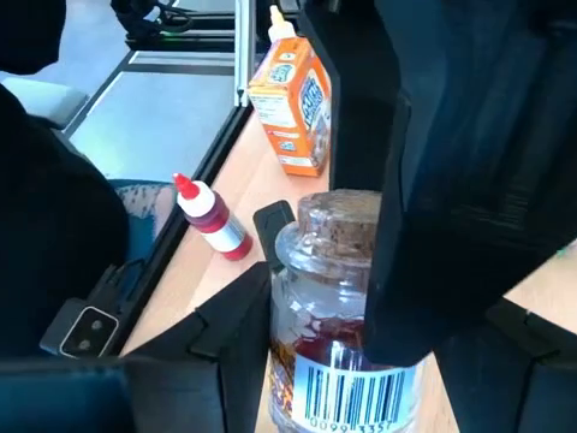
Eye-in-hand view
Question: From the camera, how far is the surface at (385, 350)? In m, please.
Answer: About 0.077 m.

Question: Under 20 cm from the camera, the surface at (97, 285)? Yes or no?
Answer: No.

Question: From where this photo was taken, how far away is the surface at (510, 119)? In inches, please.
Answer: About 2.0 in.

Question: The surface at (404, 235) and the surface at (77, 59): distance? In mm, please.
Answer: About 2990 mm.

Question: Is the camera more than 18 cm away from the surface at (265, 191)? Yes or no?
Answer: Yes.

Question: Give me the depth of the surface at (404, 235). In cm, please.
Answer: About 6.0 cm.

